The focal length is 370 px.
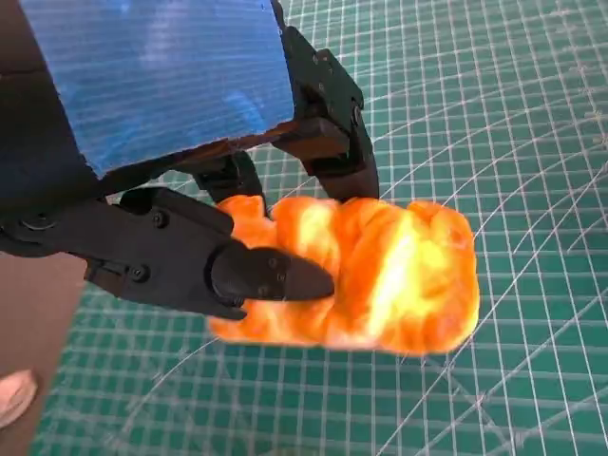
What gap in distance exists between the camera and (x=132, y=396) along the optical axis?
165 millimetres

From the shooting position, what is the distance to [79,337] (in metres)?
0.185

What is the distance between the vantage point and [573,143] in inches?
6.25

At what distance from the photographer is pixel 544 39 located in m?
0.184

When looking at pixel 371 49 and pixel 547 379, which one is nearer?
pixel 547 379

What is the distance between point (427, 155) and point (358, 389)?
108 millimetres

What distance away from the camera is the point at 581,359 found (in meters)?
0.128

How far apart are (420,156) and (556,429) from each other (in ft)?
0.387

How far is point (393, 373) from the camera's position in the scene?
0.141 metres

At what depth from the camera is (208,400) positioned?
0.156 meters

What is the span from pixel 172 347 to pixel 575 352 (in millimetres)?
160

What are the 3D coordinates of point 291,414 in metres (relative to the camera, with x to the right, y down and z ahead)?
(-0.005, 0.072, 0.145)

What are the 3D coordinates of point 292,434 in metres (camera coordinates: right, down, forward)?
(-0.004, 0.079, 0.143)

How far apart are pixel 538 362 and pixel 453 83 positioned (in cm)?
13.4

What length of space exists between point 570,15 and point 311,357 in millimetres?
210

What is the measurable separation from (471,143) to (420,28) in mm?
83

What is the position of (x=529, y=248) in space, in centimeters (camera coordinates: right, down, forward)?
(9.0, 0.7, 14.6)

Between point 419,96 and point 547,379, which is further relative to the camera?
point 419,96

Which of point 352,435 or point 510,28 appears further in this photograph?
point 510,28

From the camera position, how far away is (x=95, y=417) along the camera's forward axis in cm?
16.6

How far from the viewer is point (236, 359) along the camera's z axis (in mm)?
160
